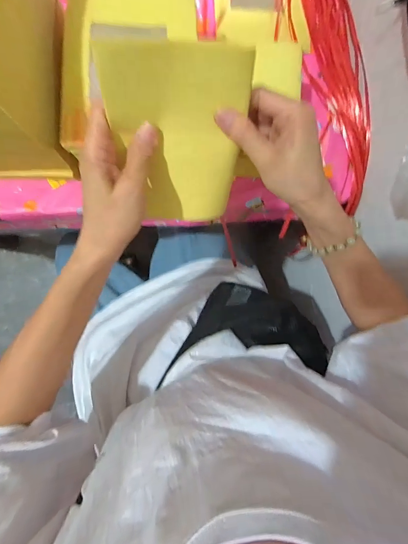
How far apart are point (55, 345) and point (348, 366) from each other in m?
0.320

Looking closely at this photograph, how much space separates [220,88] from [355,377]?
13.46 inches

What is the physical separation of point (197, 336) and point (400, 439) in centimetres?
28.4

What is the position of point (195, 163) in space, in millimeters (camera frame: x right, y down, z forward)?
(-7, -103, 260)

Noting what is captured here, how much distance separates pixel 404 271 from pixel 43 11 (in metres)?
0.571

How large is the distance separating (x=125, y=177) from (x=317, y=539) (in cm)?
25.8

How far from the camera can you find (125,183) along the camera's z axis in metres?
0.227

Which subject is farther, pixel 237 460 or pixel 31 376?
pixel 31 376

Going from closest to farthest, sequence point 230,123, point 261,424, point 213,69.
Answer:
point 213,69
point 230,123
point 261,424

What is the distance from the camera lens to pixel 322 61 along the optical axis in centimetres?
42.8

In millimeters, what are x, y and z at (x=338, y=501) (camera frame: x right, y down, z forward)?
(87, 142, 202)

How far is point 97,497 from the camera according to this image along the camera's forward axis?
0.247m

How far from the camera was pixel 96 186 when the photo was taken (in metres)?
0.227

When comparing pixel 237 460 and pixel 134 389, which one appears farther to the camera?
pixel 134 389

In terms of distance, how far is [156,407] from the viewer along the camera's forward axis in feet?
1.056

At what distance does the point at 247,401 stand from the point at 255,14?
56.0 centimetres

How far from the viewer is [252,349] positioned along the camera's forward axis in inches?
17.98

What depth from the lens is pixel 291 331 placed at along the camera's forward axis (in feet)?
1.476

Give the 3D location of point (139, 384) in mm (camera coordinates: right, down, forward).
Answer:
(-89, 156, 459)

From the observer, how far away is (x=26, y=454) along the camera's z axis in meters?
0.284

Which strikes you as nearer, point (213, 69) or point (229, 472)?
point (213, 69)

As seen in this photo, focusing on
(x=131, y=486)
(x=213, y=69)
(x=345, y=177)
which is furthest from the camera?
(x=345, y=177)

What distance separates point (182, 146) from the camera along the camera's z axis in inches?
9.80
